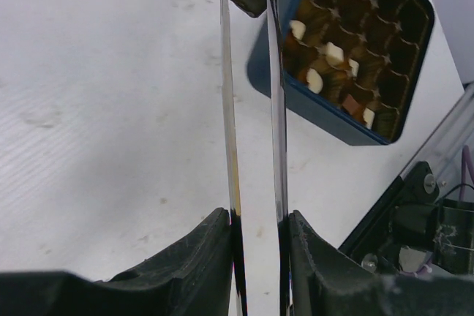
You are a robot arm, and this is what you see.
What's the horizontal direction, as seen in this image, that the blue box seen at (306,103) should be moved to line up with the gripper?
=> left
Would a 16 centimetres advance along the gripper axis leave the fingertips short of the level of the compartmented box seen at (356,39)?
=> yes
In the camera image, is the compartmented box seen at (356,39) up or down from the blue box seen at (306,103)?
=> up
